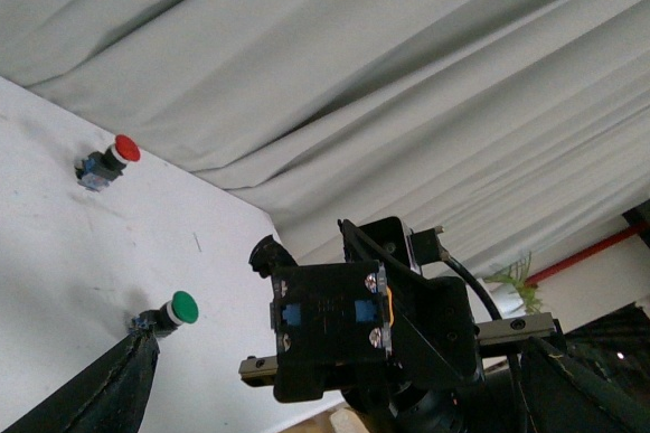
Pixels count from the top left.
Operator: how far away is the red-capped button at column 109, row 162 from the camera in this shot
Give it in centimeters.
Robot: I'd estimate 53.5cm.
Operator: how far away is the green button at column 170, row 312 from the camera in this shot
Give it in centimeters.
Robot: I'd estimate 47.0cm.
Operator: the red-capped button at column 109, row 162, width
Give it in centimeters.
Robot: Approximately 3.8cm.
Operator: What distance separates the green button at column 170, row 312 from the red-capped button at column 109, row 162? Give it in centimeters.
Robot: About 20.4cm, straight-line.
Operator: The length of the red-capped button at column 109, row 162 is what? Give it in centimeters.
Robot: Best guess, 8.1cm.
